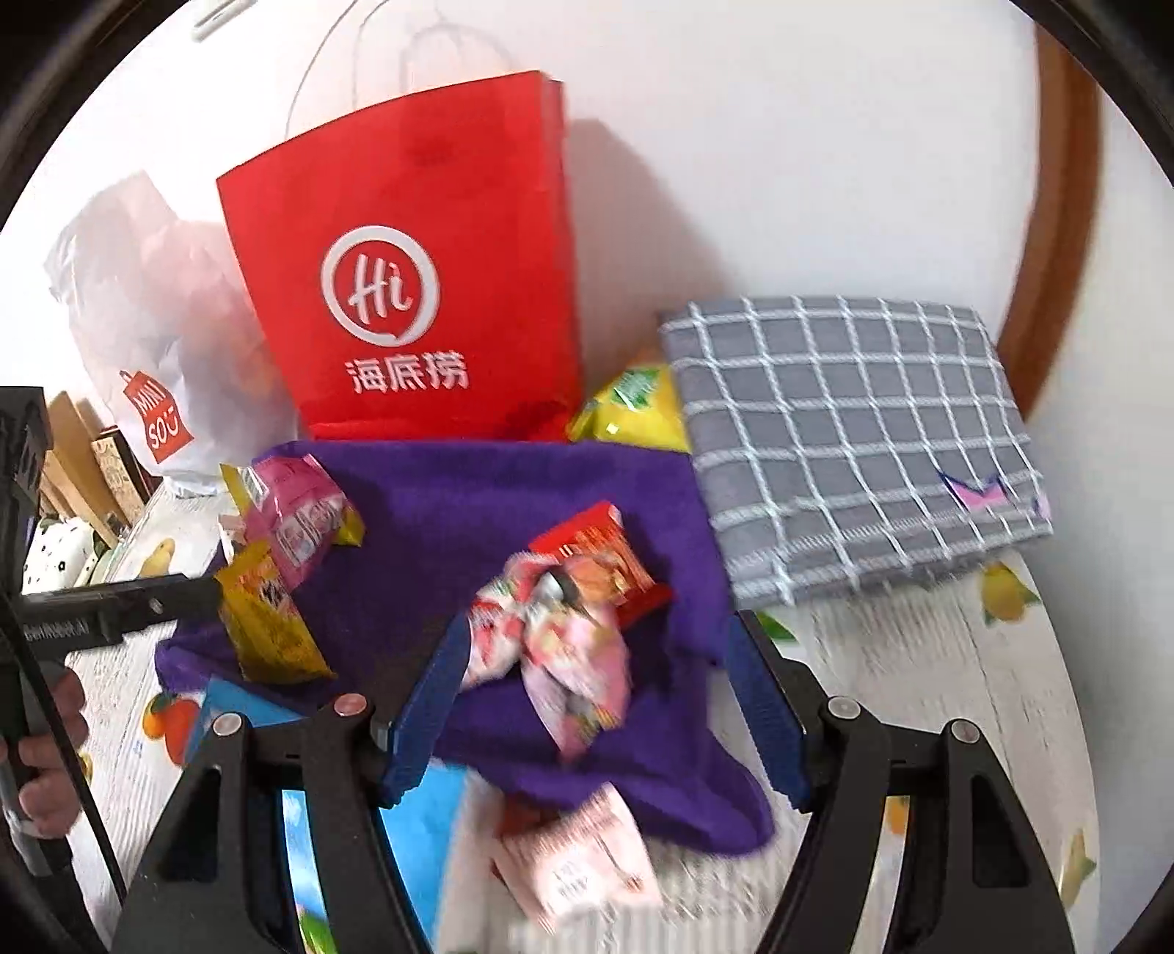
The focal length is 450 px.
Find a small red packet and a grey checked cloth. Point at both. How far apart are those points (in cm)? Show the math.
Small red packet: at (629, 574), depth ≈ 24.1 cm
Grey checked cloth: at (858, 435), depth ≈ 28.5 cm
Gap in the image plane ≈ 19.1 cm
Depth gap = 28.5 - 24.1 = 4.4 cm
Distance = √(gap in the image plane² + depth gap²) = √(19.1² + 4.4²) = 19.6 cm
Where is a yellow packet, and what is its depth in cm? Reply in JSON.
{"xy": [275, 647], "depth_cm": 18.8}
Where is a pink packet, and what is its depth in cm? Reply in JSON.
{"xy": [585, 862], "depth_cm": 13.7}
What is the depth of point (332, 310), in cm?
24.4
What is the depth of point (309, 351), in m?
0.267
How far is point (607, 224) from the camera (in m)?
0.316
